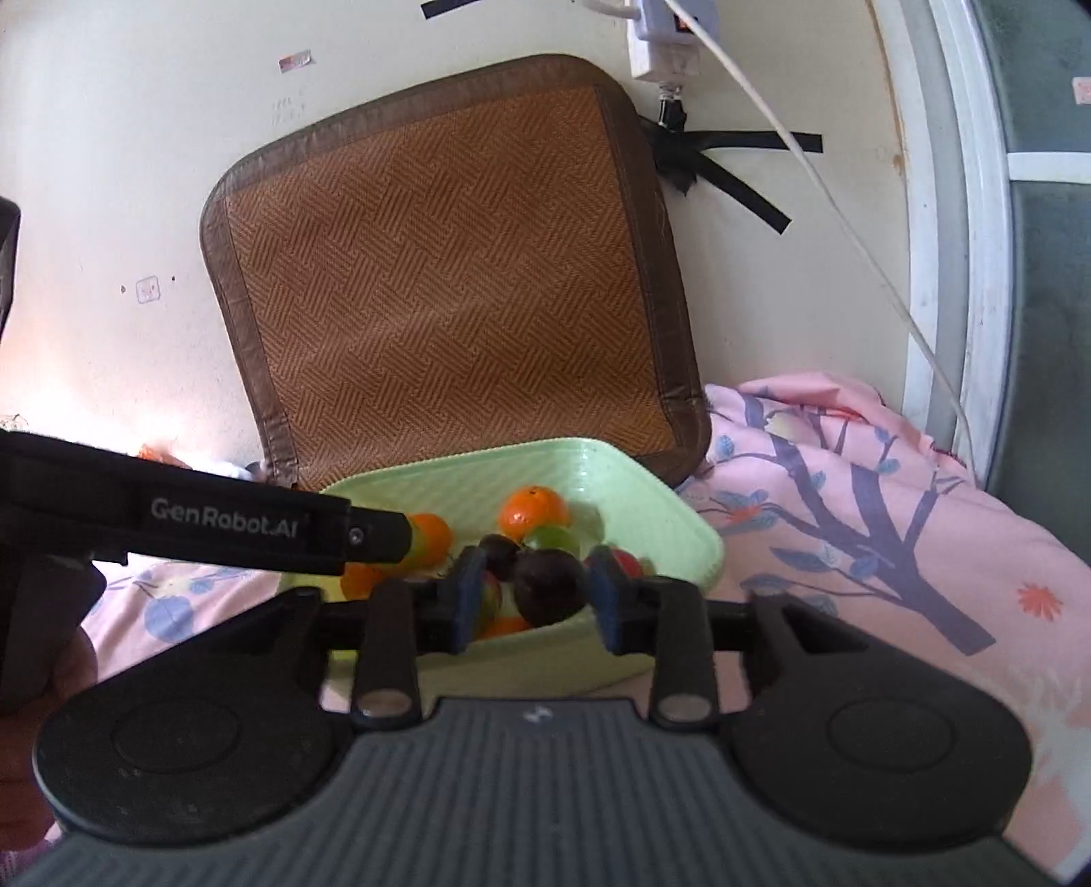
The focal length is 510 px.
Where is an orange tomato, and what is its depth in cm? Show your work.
Pixel: (532, 506)
Opposite edges: (498, 522), (564, 500)
Span in the image = sqrt((564 - 498)^2 + (522 - 500)^2) = 70 px
True span ≈ 3.4 cm
Distance = focal length * true span / span in the image = 510 * 3.4 / 70 = 24.8 cm
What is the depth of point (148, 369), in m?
0.379
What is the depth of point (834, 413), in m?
0.345
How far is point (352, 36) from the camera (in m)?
0.284
